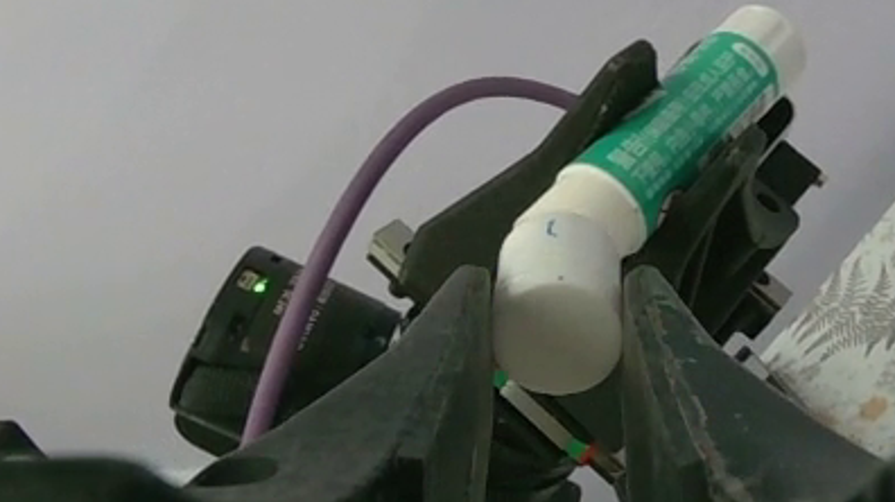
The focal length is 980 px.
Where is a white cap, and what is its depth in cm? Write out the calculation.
Position in the image: (557, 283)
Endpoints: (557, 213), (557, 394)
Span in the image = 394 − 213 = 181 px
Actual span ≈ 2.7 cm
Depth = focal length × actual span / span in the image = 980 × 2.7 / 181 = 14.6 cm
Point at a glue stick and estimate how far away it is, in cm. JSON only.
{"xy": [584, 227], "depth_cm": 15.4}
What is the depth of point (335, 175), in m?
0.768
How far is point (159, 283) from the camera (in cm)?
74.9
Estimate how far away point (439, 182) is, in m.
0.790
